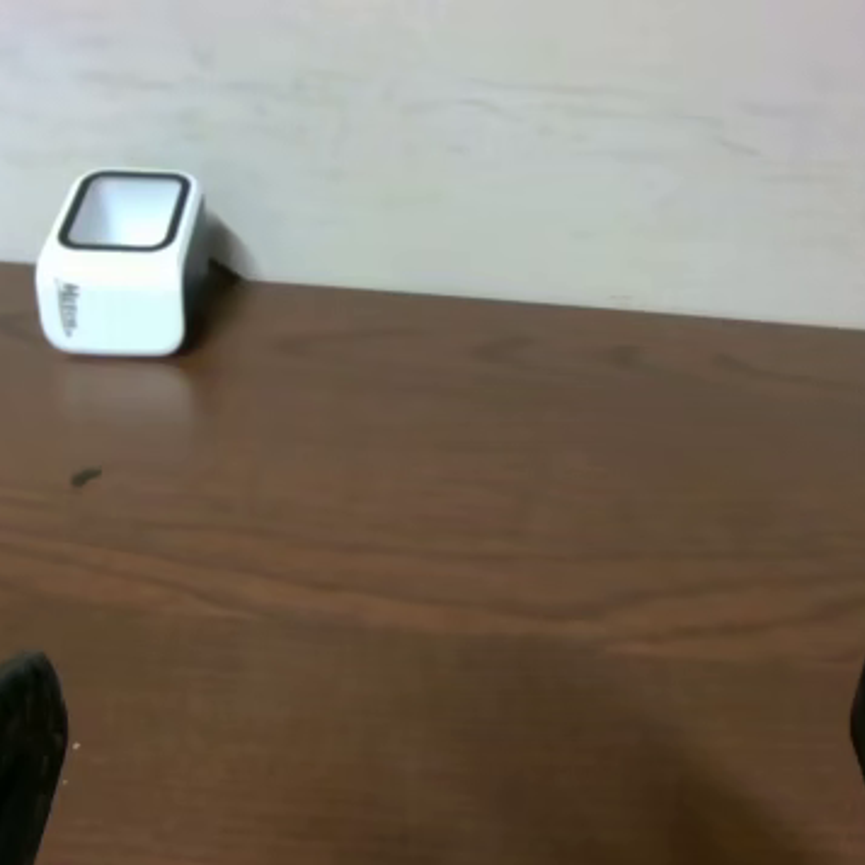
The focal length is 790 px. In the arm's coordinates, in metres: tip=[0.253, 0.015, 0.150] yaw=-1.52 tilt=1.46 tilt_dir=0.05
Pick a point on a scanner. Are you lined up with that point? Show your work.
Scanner: pixel (122, 262)
Spot straight below the gripper: below the picture
Error right in the picture ≈ -0.194 m
Error up in the picture ≈ 0.388 m
Picture right, in the arm's axes = (cos(yaw), sin(yaw)) = (cos(-1.52), sin(-1.52)) = (0.051, -0.999)
Picture up, in the arm's axes = (-sin(yaw), cos(yaw)) = (0.999, 0.051)
Move = error right × picture right + error up × picture up = -0.194 × (0.051, -0.999) + 0.388 × (0.999, 0.051) = (0.378, 0.214) m
Target = tip + move = (0.253, 0.015) + (0.378, 0.214) = (0.631, 0.229) m
Length of the move = √(0.378² + 0.214²) = 0.434 m
Lined up (within 0.02 m)? 0.434 ≥ 0.02, so no
